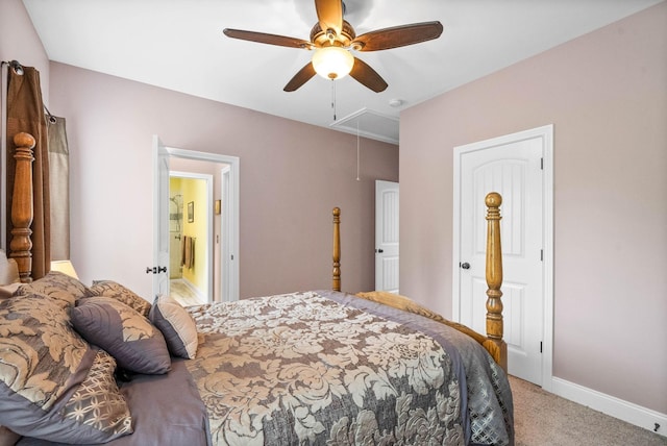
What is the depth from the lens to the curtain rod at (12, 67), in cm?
180.4
